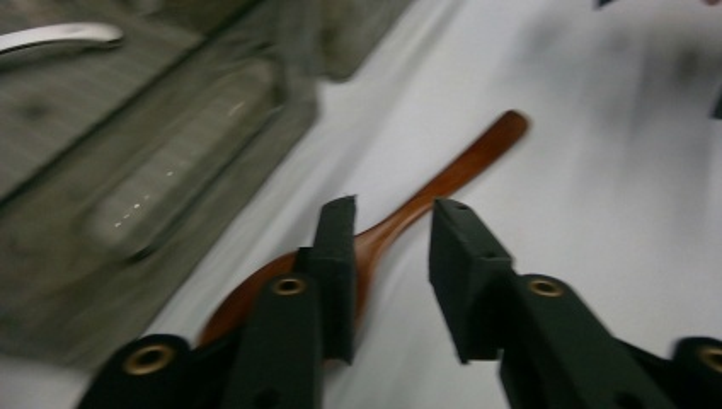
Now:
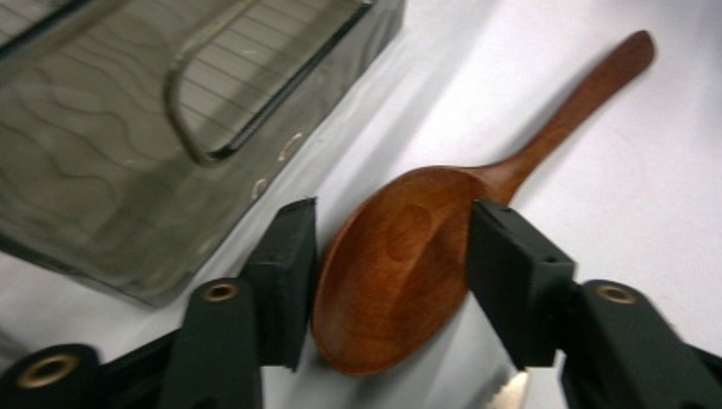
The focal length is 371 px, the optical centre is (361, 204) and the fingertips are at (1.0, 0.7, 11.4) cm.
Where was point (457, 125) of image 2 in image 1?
[364, 195]
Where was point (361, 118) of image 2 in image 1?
[283, 197]
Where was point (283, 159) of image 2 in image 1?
[211, 241]
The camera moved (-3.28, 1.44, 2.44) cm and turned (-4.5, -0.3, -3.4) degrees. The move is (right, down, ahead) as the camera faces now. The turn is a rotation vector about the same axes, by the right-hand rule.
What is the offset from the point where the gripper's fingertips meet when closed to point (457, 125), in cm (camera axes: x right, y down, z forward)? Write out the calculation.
Match in image 1: (364, 195)
Lens distortion: small
Corrected for the turn = (364, 195) rotated by (4.5, 0.3, 3.4) degrees = (367, 166)
Disparity in x = 367 - 457 = -90 px
Pixels from centre = 367 - 361 = 6 px
Depth = (focal length · move right - pixels from centre · move ahead) / disparity = (371 · (-3.28) - 6 · 2.44) / (-90) = (-1216.88 - 14.64) / (-90) = -1231.52 / (-90) = 13.7 cm
Right of the camera = (x - centre x) · depth / focal length = (457 - 361) · 13.7 / 371 = 3.5 cm
Down from the camera = (y - centre y) · depth / focal length = (125 - 204) · 13.7 / 371 = -2.9 cm
From the fingertips = (right, down, depth) - fingertips = (3.5, -2.9, 13.7) - (1.0, 0.7, 11.4) = (2.5, -3.6, 2.3) cm
Between the fingers? no
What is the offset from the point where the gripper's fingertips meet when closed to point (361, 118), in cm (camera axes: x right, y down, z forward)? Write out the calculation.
Match in image 1: (283, 197)
Lens distortion: small
Corrected for the turn = (283, 197) rotated by (4.5, 0.3, 3.4) degrees = (286, 163)
Disparity in x = 286 - 361 = -75 px
Pixels from centre = 286 - 361 = -75 px
Depth = (focal length · move right - pixels from centre · move ahead) / disparity = (371 · (-3.28) - (-75) · 2.44) / (-75) = (-1216.88 - (-183)) / (-75) = -1033.88 / (-75) = 13.8 cm
Right of the camera = (x - centre x) · depth / focal length = (361 - 361) · 13.8 / 371 = 0.0 cm
Down from the camera = (y - centre y) · depth / focal length = (118 - 204) · 13.8 / 371 = -3.2 cm
From the fingertips = (right, down, depth) - fingertips = (0.0, -3.2, 13.8) - (1.0, 0.7, 11.4) = (-1.0, -3.9, 2.4) cm
Between the fingers? no
